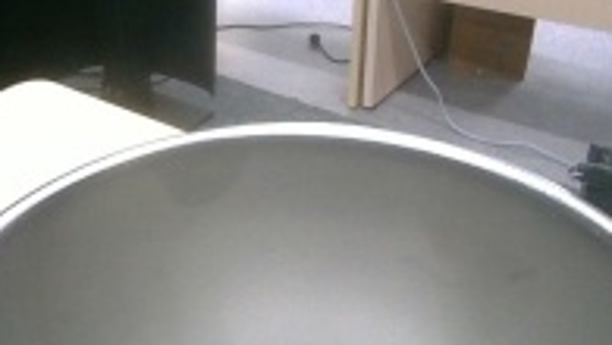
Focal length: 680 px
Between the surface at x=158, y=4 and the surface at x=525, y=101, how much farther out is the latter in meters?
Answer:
about 0.43 metres
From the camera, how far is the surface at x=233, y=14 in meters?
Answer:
about 2.26 metres
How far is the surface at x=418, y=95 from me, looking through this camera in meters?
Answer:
about 1.83 metres
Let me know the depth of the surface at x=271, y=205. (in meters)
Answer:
about 0.10 metres
